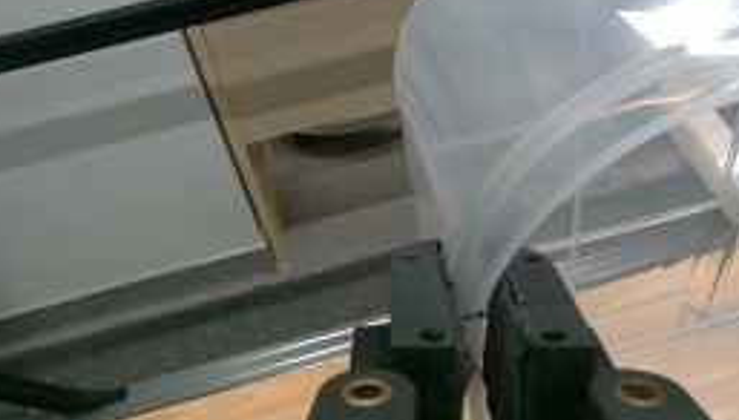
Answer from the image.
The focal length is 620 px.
<question>Okay, point [582, 404] versus point [231, 53]: which one's closer to the camera?</question>
<answer>point [582, 404]</answer>
<question>Which lies at a shorter distance from the camera: point [357, 84] or point [357, 228]?</question>
<answer>point [357, 84]</answer>
<question>From where this photo was taken, how far away is point [334, 286]?</question>
<answer>1.43 m</answer>
<question>What is the distance between the camera and point [41, 343]?</question>
<answer>1.45 m</answer>
<question>Length of the straight line joining point [334, 286] and point [323, 283]?</question>
<answer>0.03 m</answer>
<question>Find the depth of point [323, 283].</question>
<answer>1.44 m</answer>
